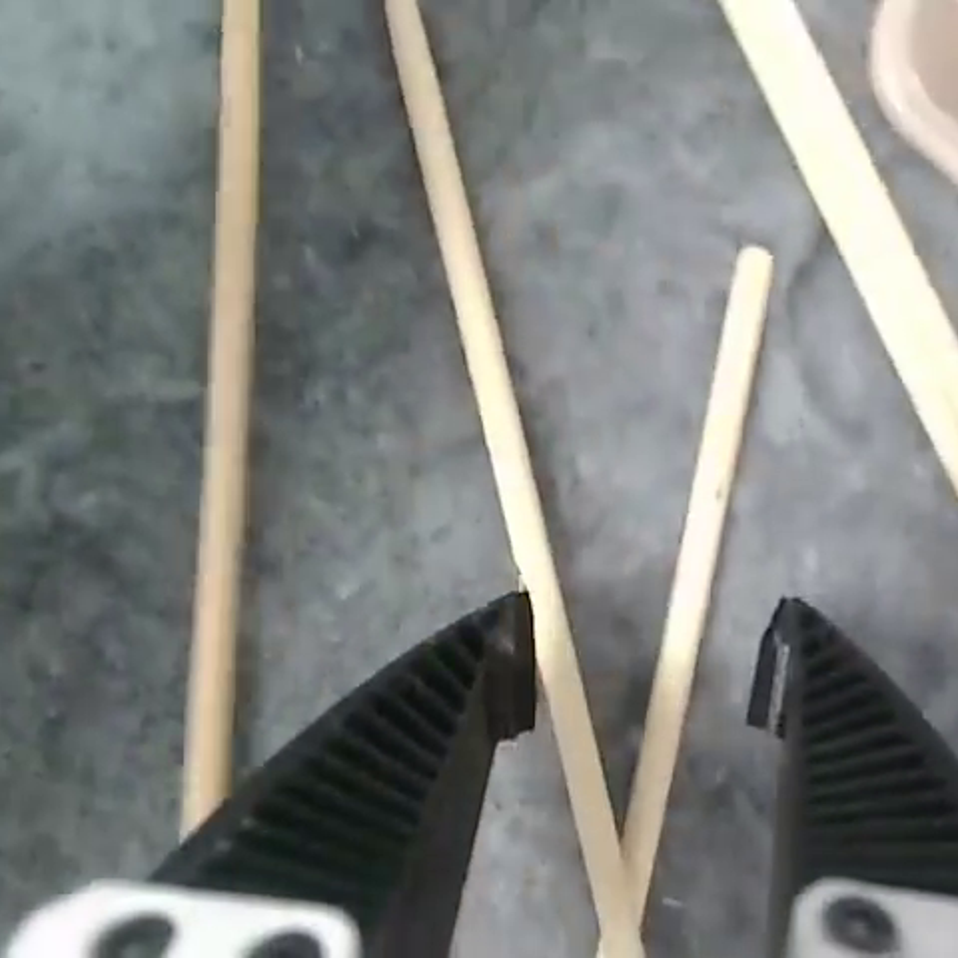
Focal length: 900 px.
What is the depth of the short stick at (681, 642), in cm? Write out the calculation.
True size ~ 10.8 cm
Opposite edges: (630, 903), (758, 249)
Size in the image = sqrt((758 - 630)**2 + (903 - 249)**2) = 666 px
Depth = focal length * true size / size in the image = 900 * 10.8 / 666 = 14.6 cm
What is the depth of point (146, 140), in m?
0.15
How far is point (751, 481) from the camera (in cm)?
14.9
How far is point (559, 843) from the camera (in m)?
0.15
